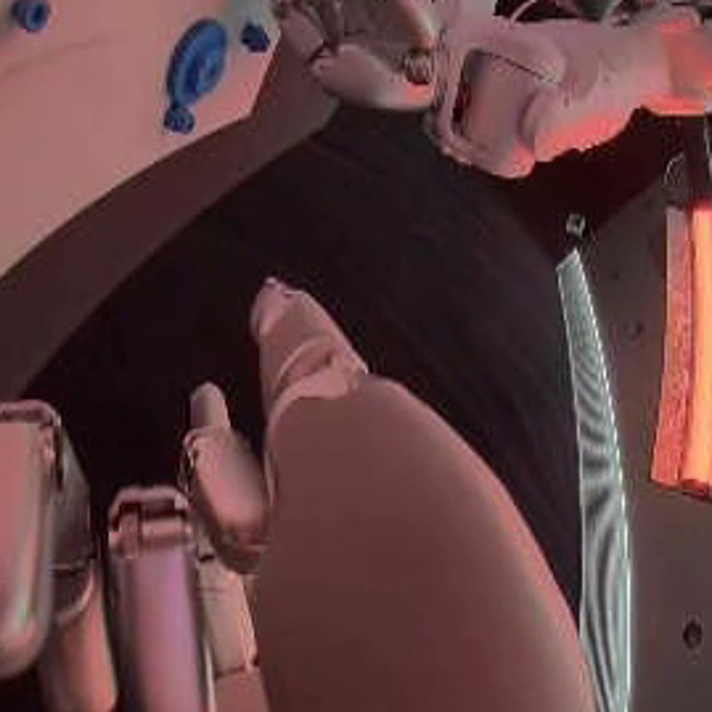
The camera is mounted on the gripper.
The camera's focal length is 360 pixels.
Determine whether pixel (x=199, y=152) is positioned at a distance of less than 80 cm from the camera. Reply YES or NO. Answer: YES.
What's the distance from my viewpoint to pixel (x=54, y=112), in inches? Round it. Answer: 6 in.
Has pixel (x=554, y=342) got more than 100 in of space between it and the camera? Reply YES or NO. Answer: NO.
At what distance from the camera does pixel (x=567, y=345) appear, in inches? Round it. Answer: 86 in.
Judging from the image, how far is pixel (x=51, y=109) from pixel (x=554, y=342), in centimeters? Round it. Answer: 231 cm.
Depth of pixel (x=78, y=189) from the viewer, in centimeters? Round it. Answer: 20 cm.
